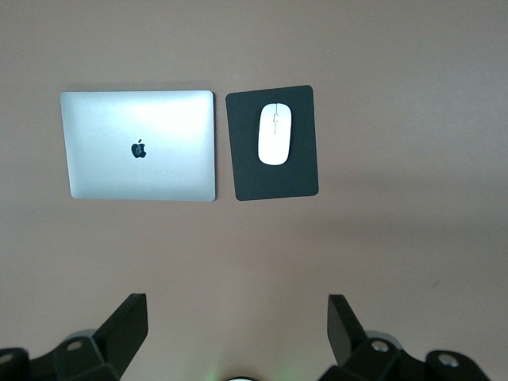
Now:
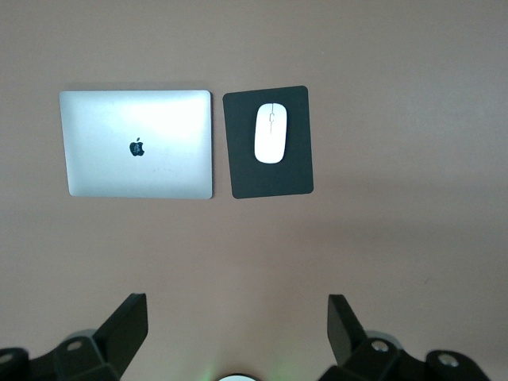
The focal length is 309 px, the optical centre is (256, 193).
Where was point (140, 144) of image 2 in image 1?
[141, 145]
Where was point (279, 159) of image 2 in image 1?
[284, 161]
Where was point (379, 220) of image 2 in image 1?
[386, 222]
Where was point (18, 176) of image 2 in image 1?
[20, 178]
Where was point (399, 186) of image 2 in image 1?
[407, 187]
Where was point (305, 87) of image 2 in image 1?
[310, 87]
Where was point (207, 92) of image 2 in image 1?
[210, 92]
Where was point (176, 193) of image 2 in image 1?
[179, 195]
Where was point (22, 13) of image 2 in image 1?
[22, 13]
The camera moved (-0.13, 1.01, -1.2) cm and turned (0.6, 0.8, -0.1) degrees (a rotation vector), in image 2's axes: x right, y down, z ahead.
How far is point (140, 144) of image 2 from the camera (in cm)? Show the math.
In image 1: (141, 145)
Lens distortion: small
Corrected for the turn = (141, 145) rotated by (-0.6, -0.8, 0.1) degrees = (136, 148)
Disparity in x = 136 − 140 = -4 px, too small to triangulate
Estimated depth ≈ 61.2 cm
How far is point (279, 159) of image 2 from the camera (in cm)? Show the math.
In image 1: (284, 161)
Lens distortion: small
Corrected for the turn = (284, 161) rotated by (-0.6, -0.8, 0.1) degrees = (280, 164)
Disparity in y = 164 − 159 = 5 px, too small to triangulate
Estimated depth ≈ 60.3 cm
